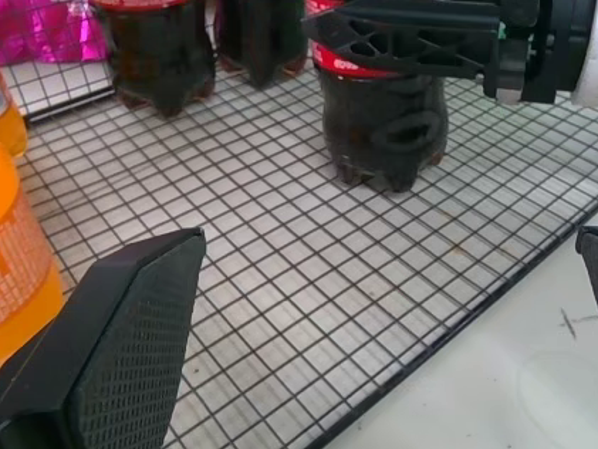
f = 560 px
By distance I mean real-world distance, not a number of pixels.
dist pixel [235, 327] to pixel [179, 151]: 5.0 in
farther object (pixel [343, 293] | pixel [49, 340]): pixel [343, 293]
pixel [473, 283] camera depth: 9.2 in
farther one between pixel [235, 327] and pixel [179, 151]: pixel [179, 151]
pixel [60, 20] distance from lens: 15.0 in
